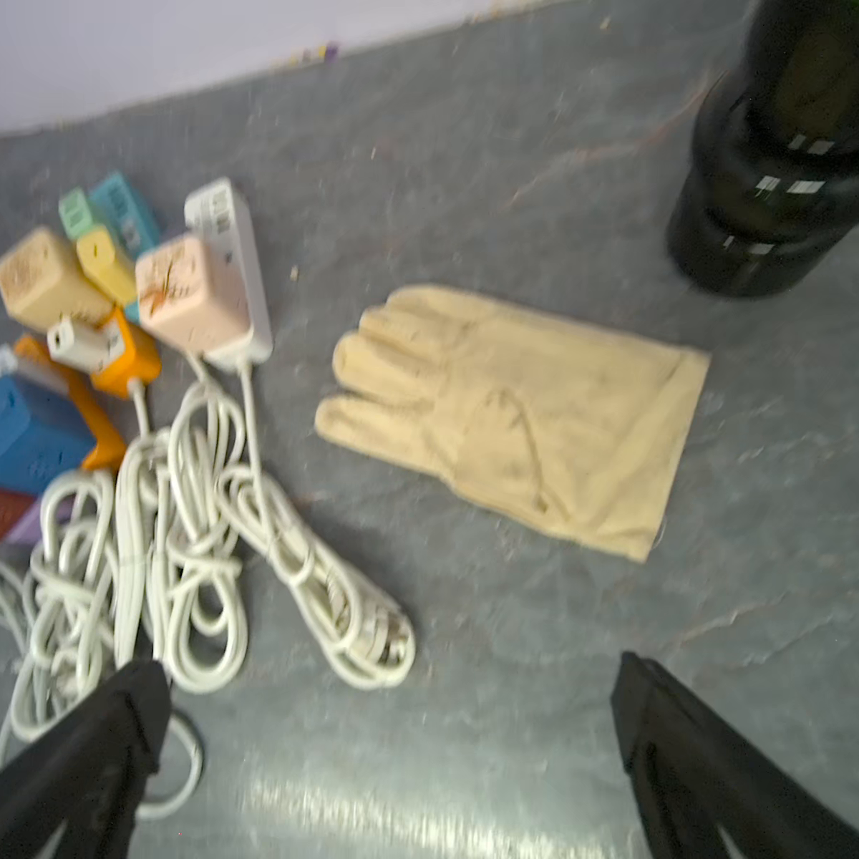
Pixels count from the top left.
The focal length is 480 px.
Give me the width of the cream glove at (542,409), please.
13.3cm

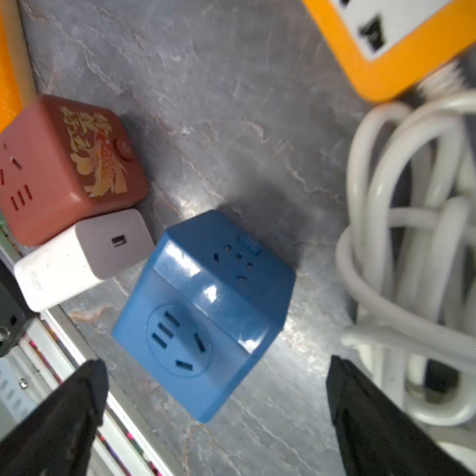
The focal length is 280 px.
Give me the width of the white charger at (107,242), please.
2.9cm

